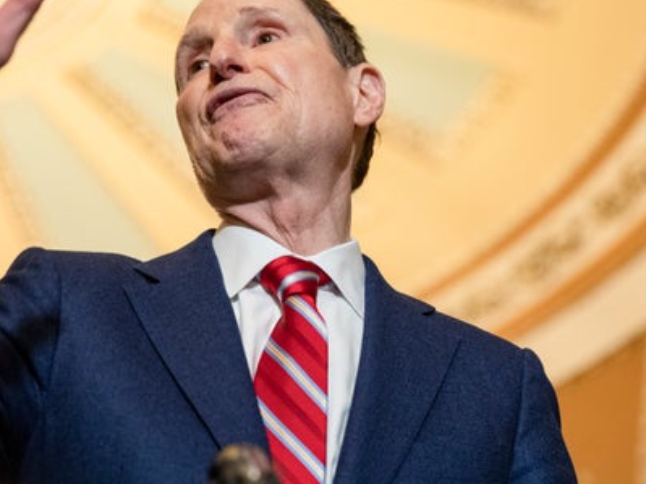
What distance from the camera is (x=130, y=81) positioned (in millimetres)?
7269

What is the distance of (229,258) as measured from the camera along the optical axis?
6.29 feet

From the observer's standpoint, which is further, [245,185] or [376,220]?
[376,220]

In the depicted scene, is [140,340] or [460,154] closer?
[140,340]

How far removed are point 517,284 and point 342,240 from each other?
511cm

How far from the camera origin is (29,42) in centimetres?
706

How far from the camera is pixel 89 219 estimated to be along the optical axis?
767cm

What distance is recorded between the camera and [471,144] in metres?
7.00

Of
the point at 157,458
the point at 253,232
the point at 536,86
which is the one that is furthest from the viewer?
the point at 536,86

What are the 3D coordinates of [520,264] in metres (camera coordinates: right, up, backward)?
(0.84, -0.10, -7.08)

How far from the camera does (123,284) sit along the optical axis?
5.90 ft

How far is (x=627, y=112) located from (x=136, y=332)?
5.05m

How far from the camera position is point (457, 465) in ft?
5.71

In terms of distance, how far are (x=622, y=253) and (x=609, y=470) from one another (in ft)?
2.96

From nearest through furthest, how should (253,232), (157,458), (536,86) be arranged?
(157,458) < (253,232) < (536,86)

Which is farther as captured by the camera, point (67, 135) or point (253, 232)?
point (67, 135)

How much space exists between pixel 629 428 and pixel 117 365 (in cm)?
548

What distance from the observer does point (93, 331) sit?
172 cm

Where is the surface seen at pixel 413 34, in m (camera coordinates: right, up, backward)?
(0.37, 0.84, -6.73)

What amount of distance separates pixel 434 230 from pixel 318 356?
18.1 feet

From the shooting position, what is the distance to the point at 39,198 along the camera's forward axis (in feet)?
25.1

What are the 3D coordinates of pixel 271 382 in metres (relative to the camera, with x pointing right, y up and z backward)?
(-0.05, -0.15, -1.73)

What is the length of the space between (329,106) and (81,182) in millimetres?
5640
